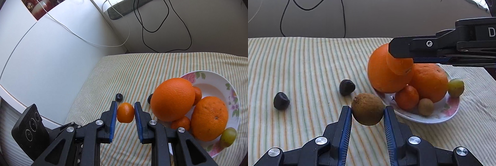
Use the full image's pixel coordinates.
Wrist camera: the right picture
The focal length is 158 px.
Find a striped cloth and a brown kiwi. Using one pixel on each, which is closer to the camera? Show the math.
Striped cloth: at (268, 66), depth: about 24.5 cm
Brown kiwi: at (368, 108), depth: about 11.9 cm
Compare the depths: 11.9 < 24.5
Answer: brown kiwi
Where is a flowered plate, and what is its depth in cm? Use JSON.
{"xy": [444, 115], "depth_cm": 21.7}
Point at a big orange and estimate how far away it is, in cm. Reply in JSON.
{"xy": [383, 71], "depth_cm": 19.5}
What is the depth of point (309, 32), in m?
0.528
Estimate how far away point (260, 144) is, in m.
0.144
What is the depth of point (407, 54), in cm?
12.5
